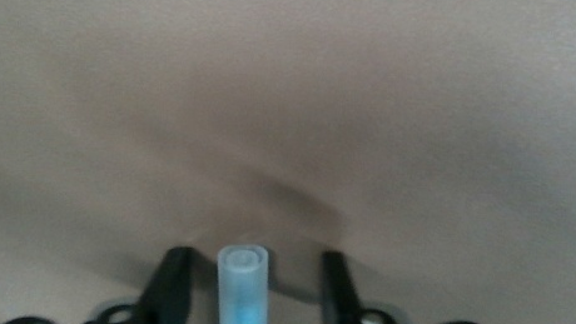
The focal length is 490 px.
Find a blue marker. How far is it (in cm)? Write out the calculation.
Pixel: (241, 263)
Edge pixels: (221, 323), (266, 323)
Span in the image = 266 − 221 = 45 px
Real span ≈ 1.4 cm
Distance = focal length × real span / span in the image = 490 × 1.4 / 45 = 15.2 cm
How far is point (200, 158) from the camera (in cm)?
14.6
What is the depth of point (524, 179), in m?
0.144
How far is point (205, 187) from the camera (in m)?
0.149
